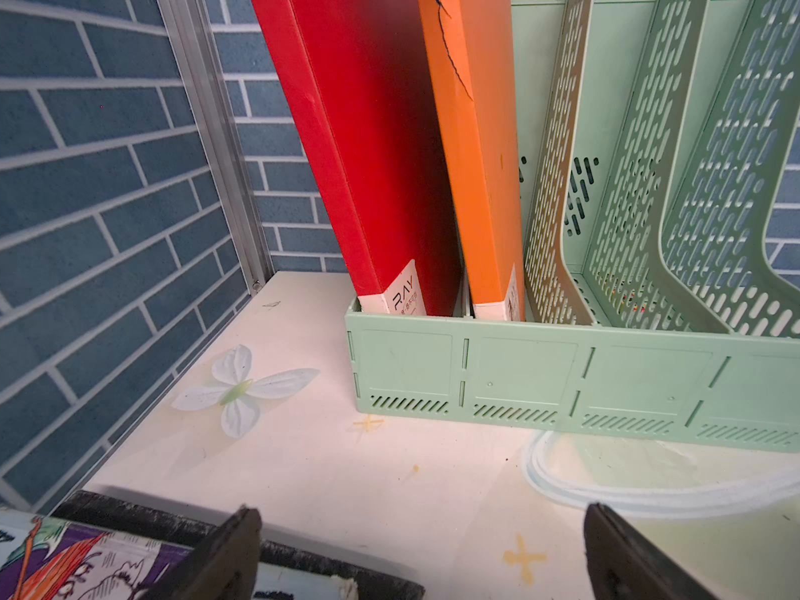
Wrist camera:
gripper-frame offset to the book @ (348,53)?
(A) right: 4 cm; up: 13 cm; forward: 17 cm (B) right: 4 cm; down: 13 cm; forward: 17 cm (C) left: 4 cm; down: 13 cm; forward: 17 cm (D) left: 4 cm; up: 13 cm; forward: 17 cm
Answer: D
